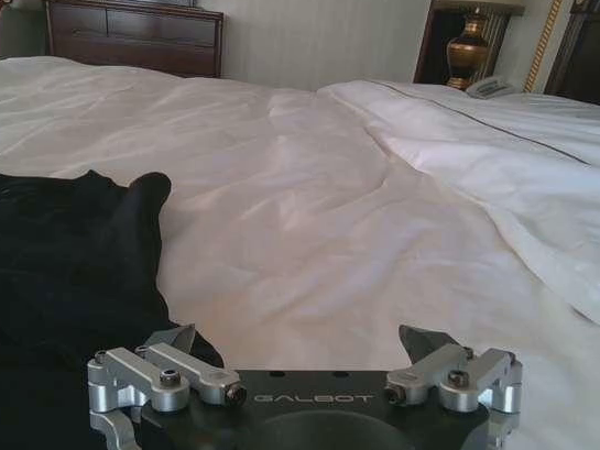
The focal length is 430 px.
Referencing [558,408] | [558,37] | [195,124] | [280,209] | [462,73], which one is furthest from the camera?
[462,73]

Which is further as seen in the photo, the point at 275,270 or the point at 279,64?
the point at 279,64

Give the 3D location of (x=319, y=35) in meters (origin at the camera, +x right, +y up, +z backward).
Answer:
(0.154, 1.496, -3.443)

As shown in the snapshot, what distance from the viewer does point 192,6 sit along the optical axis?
3.20m

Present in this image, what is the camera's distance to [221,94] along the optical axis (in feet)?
3.94

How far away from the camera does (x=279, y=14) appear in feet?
10.97

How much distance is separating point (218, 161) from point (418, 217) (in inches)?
12.55

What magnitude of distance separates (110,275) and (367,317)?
8.20 inches

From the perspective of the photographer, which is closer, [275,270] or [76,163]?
[275,270]

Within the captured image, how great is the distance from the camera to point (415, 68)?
3625 millimetres

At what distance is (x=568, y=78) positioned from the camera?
187.8cm

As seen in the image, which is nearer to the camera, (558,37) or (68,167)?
(68,167)

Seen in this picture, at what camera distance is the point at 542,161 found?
0.57 meters

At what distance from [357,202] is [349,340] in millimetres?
235

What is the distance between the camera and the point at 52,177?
0.49m

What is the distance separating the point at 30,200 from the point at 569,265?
528mm

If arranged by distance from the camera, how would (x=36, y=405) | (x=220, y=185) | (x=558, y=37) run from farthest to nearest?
1. (x=558, y=37)
2. (x=220, y=185)
3. (x=36, y=405)

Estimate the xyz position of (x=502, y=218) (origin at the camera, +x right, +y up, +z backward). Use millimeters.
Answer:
(241, 8, -526)

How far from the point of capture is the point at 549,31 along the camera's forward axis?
2.06m

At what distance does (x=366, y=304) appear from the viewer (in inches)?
14.42

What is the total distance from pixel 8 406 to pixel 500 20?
279.4cm

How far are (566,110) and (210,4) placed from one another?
2.74 meters

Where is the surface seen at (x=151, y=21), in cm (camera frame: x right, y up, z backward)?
(-98.3, 134.8, -281.8)
